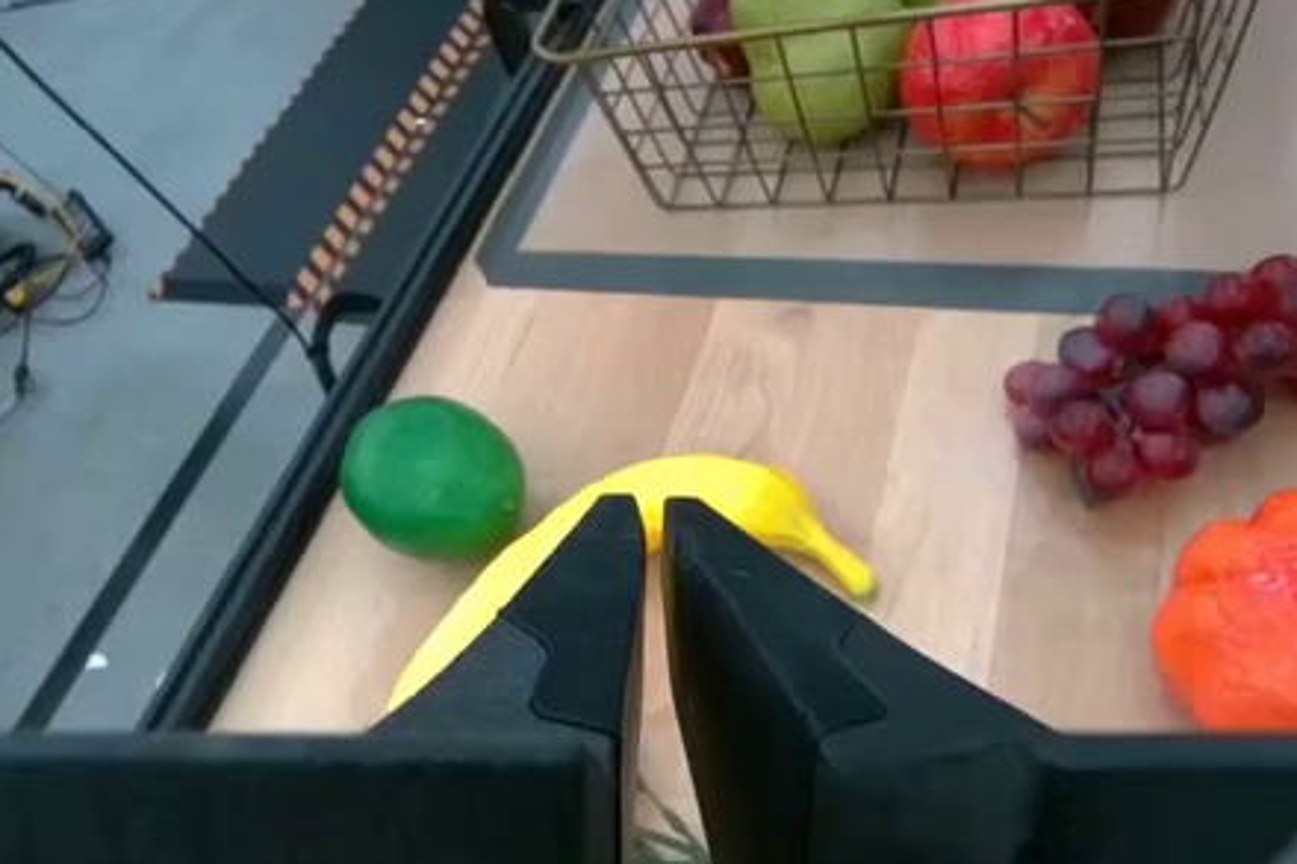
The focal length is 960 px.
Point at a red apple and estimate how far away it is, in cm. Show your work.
Location: (965, 63)
Opposite edges: (993, 14), (1008, 166)
Size in the image = √((1008 - 993)² + (166 - 14)²) = 153 px
Real size ≈ 6.7 cm
Depth = focal length · real size / size in the image = 960 · 6.7 / 153 = 42.0 cm
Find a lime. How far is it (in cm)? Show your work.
Location: (428, 467)
Opposite edges: (343, 479), (523, 479)
Size in the image = 523 - 343 = 180 px
Real size ≈ 7.3 cm
Depth = focal length · real size / size in the image = 960 · 7.3 / 180 = 38.9 cm
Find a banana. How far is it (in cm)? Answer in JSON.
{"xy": [756, 496], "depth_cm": 35.5}
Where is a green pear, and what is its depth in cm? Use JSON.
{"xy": [823, 72], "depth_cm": 44.3}
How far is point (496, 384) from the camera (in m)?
0.474
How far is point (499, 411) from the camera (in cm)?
46.2
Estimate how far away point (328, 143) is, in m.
2.371
